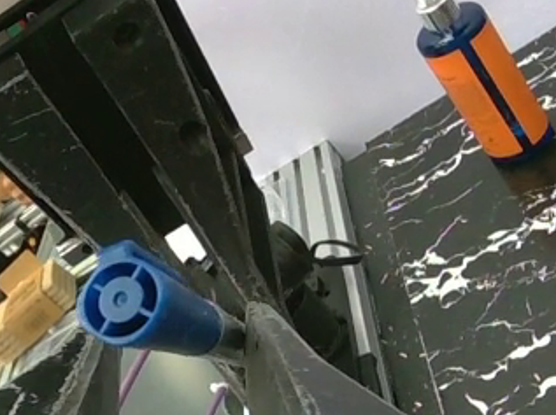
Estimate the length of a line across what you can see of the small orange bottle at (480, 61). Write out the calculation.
True span: about 5.4 cm
Opposite edges: (443, 84), (506, 47)
Apparent span = sqrt((506 - 443)^2 + (84 - 47)^2) = 73 px
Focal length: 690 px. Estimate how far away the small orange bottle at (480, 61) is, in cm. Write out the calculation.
Distance from the camera = focal length * true span / apparent span = 690 * 5.4 / 73 = 51.0 cm
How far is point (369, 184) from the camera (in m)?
0.720
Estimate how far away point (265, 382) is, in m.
0.115
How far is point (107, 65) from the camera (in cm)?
17.5
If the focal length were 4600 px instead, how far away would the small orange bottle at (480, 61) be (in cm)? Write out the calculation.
Distance from the camera = focal length * true span / apparent span = 4600 * 5.4 / 73 = 340.3 cm
